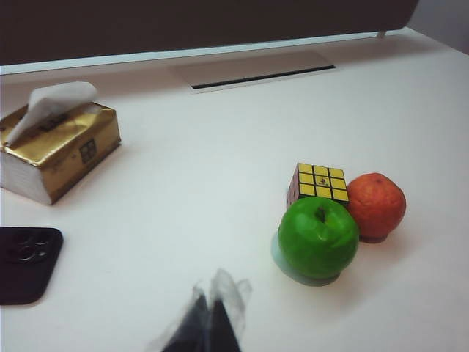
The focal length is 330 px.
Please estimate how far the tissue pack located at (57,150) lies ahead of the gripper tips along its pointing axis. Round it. Measured along the approach axis, the fingertips are short of the tissue pack located at (57,150) by 27 cm.
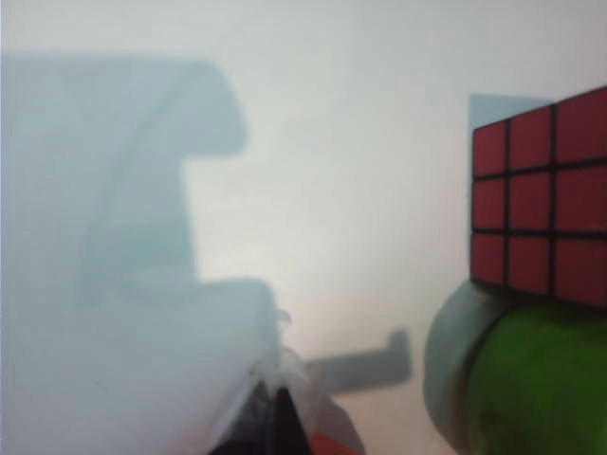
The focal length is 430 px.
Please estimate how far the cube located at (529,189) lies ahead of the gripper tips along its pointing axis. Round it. Measured along the approach axis, the fingertips are short of the cube located at (529,189) by 6 cm.
